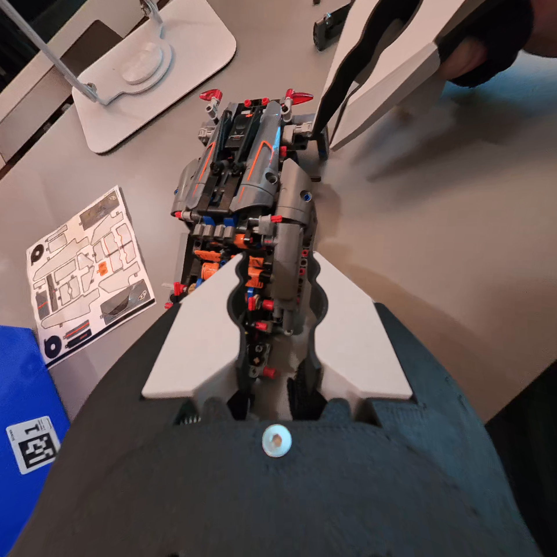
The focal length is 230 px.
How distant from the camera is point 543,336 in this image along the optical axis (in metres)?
0.150

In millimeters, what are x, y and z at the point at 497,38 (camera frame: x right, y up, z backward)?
(112, 123, -120)

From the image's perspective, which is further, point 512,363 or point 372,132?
point 372,132

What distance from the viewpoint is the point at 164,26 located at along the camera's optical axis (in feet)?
1.035

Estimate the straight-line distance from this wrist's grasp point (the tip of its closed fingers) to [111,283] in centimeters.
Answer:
20.4

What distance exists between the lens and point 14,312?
27.7 centimetres

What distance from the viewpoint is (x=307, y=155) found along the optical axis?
0.222 m

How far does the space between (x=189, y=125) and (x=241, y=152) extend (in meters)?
0.155

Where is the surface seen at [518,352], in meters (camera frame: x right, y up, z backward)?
(0.156, -0.048, -0.151)

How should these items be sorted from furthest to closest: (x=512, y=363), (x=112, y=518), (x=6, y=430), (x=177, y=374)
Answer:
(x=6, y=430), (x=512, y=363), (x=177, y=374), (x=112, y=518)

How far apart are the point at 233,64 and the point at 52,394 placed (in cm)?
40.5

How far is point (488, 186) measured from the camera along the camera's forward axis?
6.97 inches

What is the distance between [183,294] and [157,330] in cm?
10.3

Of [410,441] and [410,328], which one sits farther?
[410,328]

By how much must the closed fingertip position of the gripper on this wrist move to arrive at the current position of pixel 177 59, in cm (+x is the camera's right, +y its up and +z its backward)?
(-12.8, 26.2, -14.4)

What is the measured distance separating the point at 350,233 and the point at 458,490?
0.174 meters

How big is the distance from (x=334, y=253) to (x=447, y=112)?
6.02 inches

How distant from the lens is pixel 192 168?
0.192 m

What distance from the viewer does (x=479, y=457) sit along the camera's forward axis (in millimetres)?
50

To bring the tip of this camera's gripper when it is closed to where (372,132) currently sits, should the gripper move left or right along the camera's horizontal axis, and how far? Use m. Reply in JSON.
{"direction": "right", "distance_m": 0.085}

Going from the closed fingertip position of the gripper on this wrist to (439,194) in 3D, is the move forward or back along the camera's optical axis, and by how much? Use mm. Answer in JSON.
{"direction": "forward", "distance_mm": 33}

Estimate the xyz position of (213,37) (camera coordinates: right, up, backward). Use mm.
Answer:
(-80, 296, -287)

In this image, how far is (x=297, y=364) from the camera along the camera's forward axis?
0.605ft

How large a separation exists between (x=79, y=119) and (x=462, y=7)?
437mm

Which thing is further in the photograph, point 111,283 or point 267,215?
point 111,283

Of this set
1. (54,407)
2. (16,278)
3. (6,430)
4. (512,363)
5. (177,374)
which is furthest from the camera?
(16,278)

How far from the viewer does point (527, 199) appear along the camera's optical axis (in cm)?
16.9
